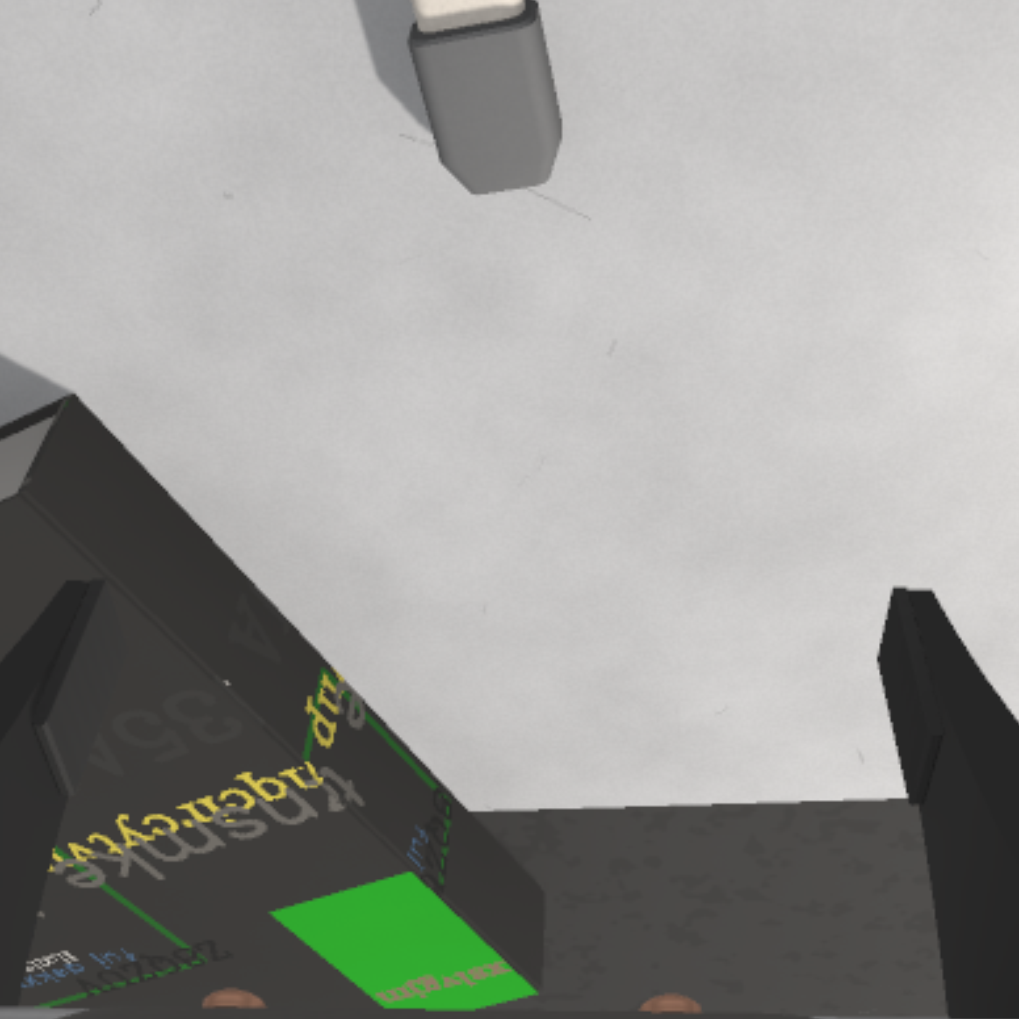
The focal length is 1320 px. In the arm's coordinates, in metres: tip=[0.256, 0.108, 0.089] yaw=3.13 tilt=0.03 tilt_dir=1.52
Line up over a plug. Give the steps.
Plug: pixel (484, 74)
Spot straight below the gripper: (527, 275)
Offset right in the picture ≈ -0.004 m
Offset up in the picture ≈ 0.039 m
Picture right, in the arm's axes = (cos(yaw), sin(yaw)) = (cos(3.13), sin(3.13)) = (-1.000, 0.012)
Picture up, in the arm's axes = (-sin(yaw), cos(yaw)) = (-0.012, -1.000)
Move = offset right * picture right + offset up * picture up = -0.004 * (-1.000, 0.012) + 0.039 * (-0.012, -1.000) = (0.004, -0.039) m
Target = tip + move = (0.256, 0.108) + (0.004, -0.039) = (0.260, 0.069) m
Distance to move = sqrt(0.004^2 + (-0.039)^2) = 0.039 m
Lined up before the move (within 0.02 m)? 0.039 >= 0.02, so no
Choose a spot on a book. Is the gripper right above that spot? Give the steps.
Book: pixel (190, 770)
Spot straight below the gripper: (527, 275)
Offset right in the picture ≈ -0.068 m
Offset up in the picture ≈ -0.096 m
Picture right, in the arm's axes = (cos(yaw), sin(yaw)) = (cos(3.13), sin(3.13)) = (-1.000, 0.012)
Picture up, in the arm's axes = (-sin(yaw), cos(yaw)) = (-0.012, -1.000)
Move = offset right * picture right + offset up * picture up = -0.068 * (-1.000, 0.012) + (-0.096) * (-0.012, -1.000) = (0.069, 0.095) m
Target = tip + move = (0.256, 0.108) + (0.069, 0.095) = (0.325, 0.203) m
Distance to move = sqrt(0.069^2 + 0.095^2) = 0.117 m
Lined up (within 0.02 m)? 0.117 >= 0.02, so no
